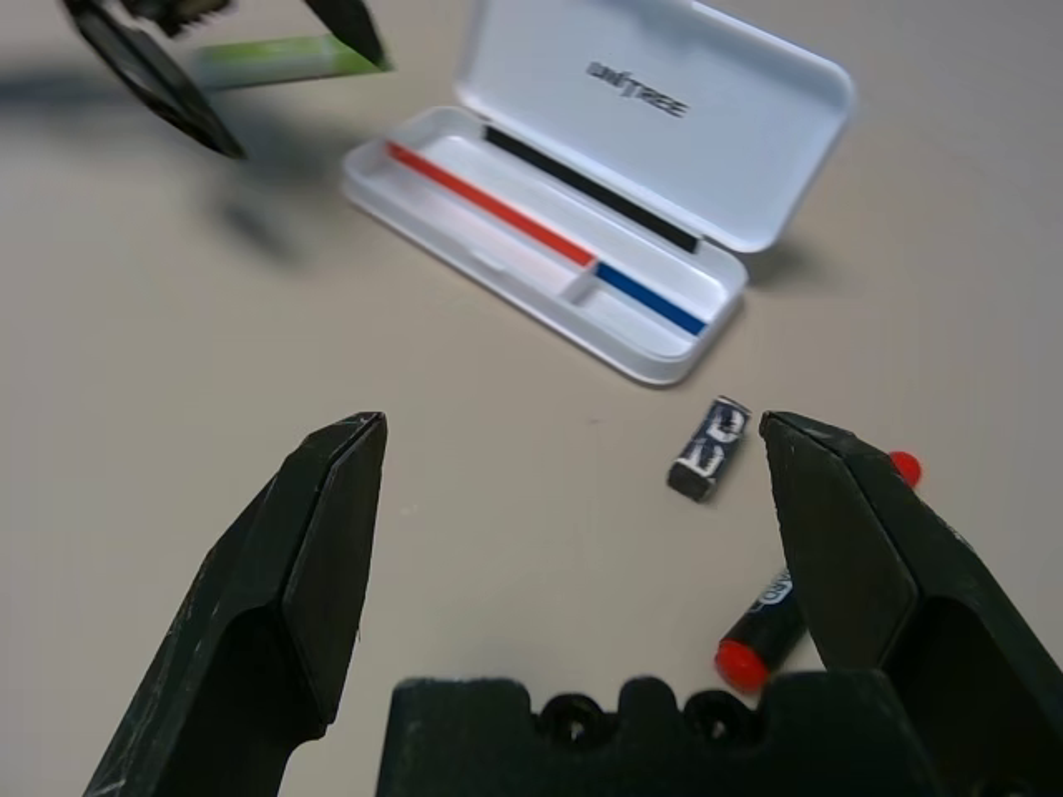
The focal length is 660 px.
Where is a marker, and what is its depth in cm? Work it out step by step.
Location: (754, 648)
Edge pixels: (745, 615), (788, 653)
Size in pixels = √((788 - 745)² + (653 - 615)²) = 57 px
Actual size ≈ 1.7 cm
Distance = focal length · actual size / size in pixels = 660 · 1.7 / 57 = 19.7 cm
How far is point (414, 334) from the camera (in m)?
0.278
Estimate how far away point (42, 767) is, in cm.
17.2
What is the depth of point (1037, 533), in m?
0.254
